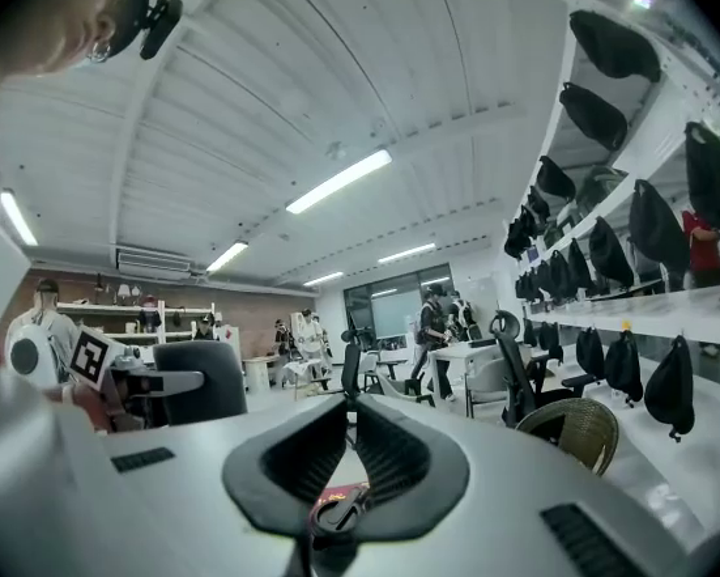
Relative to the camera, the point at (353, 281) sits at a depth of 4.75 metres.
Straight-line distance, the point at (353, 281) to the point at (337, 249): 0.94 metres.
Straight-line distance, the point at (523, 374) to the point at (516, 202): 3.50 metres.
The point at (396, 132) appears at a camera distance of 1.65 metres.
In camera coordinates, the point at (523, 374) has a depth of 0.83 metres.
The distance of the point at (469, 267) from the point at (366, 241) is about 2.44 metres.
